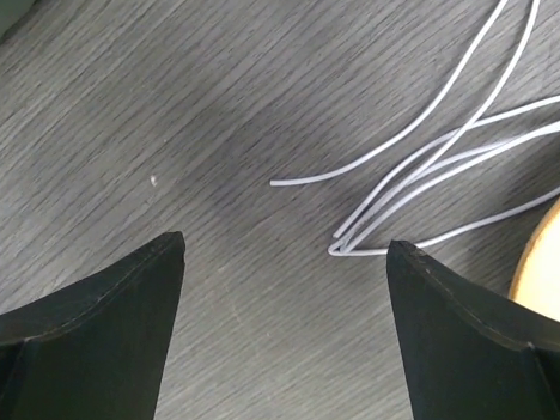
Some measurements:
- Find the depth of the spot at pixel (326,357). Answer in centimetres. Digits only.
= 18.0
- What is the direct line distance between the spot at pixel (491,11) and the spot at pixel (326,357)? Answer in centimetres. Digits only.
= 13.4
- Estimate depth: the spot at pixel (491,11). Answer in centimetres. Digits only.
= 14.5
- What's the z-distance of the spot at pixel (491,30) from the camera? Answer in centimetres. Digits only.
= 14.7
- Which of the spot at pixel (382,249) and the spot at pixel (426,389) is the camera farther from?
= spot at pixel (382,249)
